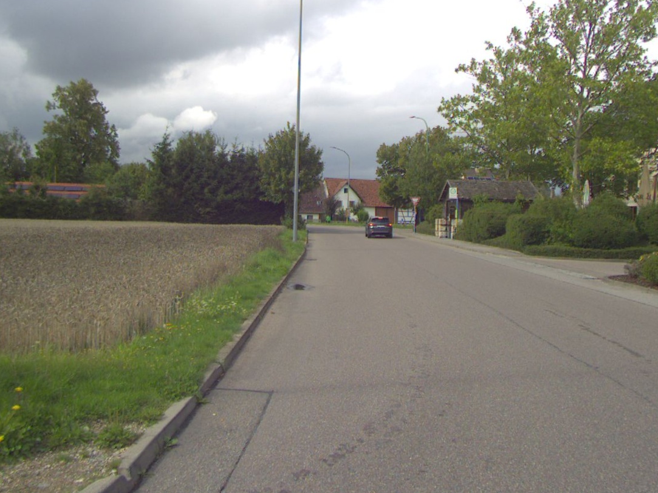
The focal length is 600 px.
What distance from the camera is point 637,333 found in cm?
856

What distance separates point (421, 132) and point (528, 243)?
4416 cm

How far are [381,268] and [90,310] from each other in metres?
10.9

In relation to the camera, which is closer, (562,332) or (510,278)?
(562,332)

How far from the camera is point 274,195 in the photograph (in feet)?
183

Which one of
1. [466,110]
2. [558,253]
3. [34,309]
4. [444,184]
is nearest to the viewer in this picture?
[34,309]

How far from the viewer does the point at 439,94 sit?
44.7m

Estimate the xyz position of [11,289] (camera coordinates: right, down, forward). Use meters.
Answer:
(-4.62, 0.61, 8.34)

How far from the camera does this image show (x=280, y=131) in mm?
54678

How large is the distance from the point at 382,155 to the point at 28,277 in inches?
2478

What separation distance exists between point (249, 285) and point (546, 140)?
3165 centimetres

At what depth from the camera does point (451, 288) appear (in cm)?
1294

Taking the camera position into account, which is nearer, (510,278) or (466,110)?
(510,278)

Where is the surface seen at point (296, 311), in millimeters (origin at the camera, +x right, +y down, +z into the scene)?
(-524, 960, 9293)

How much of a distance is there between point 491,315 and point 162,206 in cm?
4990

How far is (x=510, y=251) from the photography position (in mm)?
26153

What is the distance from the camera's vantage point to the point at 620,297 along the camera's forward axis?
40.0 feet

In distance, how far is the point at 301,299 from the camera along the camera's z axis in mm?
10740

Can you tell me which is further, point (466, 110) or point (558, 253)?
point (466, 110)

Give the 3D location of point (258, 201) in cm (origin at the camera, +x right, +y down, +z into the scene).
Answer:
(-691, -427, 5774)

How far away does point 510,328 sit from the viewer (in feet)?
28.0

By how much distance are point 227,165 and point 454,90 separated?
73.4 feet

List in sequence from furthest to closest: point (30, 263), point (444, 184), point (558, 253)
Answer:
point (444, 184)
point (558, 253)
point (30, 263)
